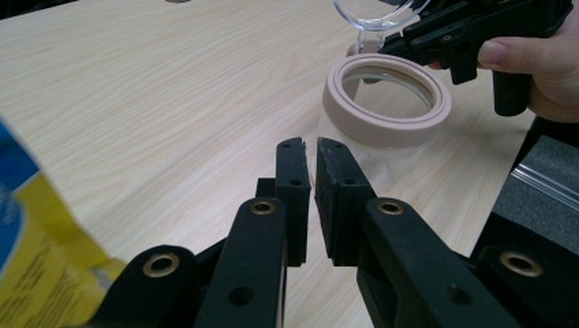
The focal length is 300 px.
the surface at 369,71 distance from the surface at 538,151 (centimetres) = 138.8
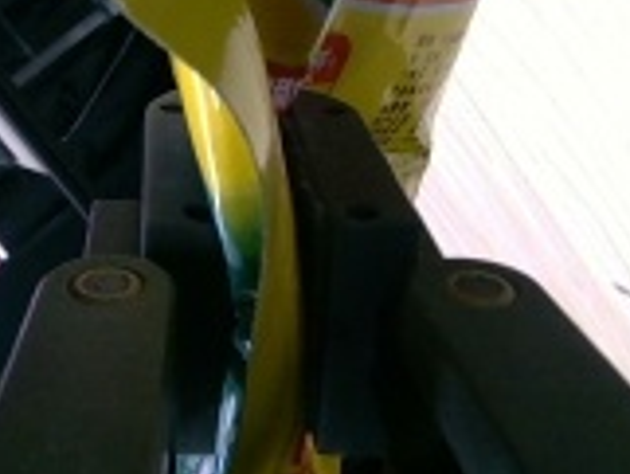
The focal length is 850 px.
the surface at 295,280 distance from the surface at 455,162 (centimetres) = 46.5
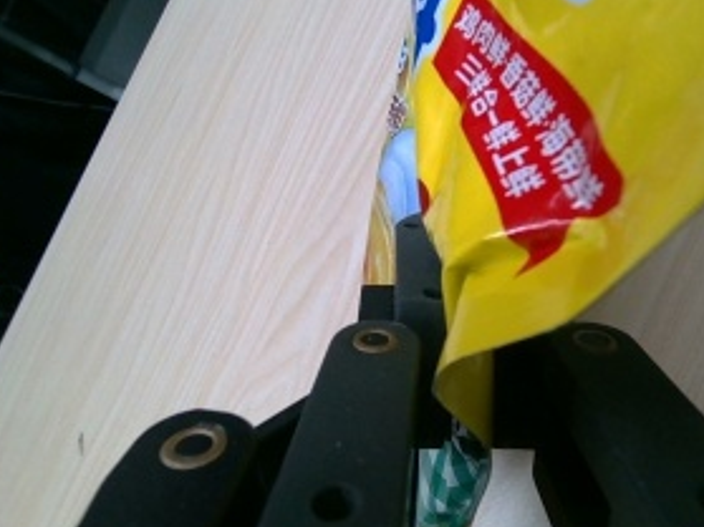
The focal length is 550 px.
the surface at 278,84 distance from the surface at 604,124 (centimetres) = 30.0
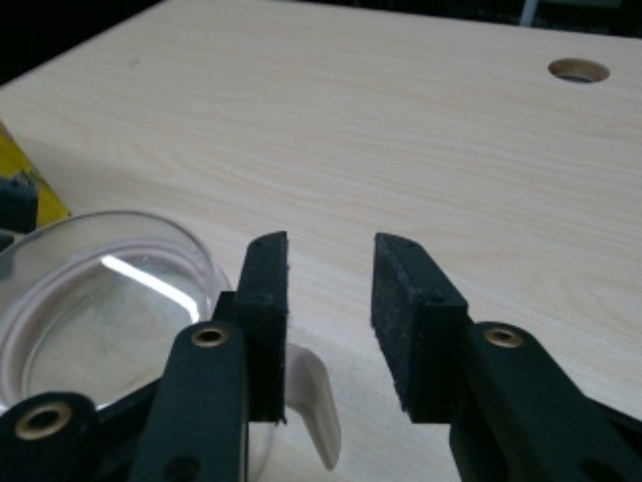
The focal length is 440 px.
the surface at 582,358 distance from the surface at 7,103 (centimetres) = 55.1
